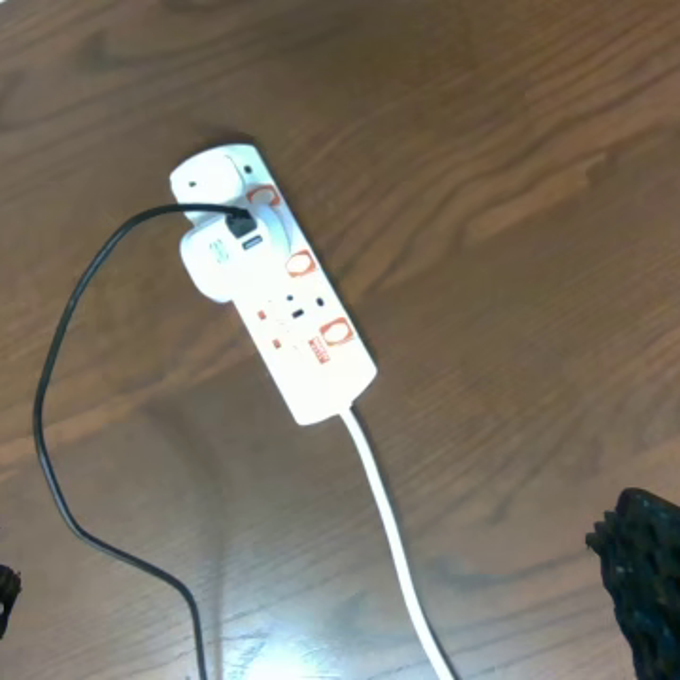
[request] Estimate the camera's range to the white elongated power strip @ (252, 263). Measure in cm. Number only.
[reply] 39.4
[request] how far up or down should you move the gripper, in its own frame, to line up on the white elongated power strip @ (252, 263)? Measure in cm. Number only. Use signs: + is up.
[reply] -4.9
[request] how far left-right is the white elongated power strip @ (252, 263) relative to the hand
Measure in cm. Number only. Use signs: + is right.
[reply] -1.9
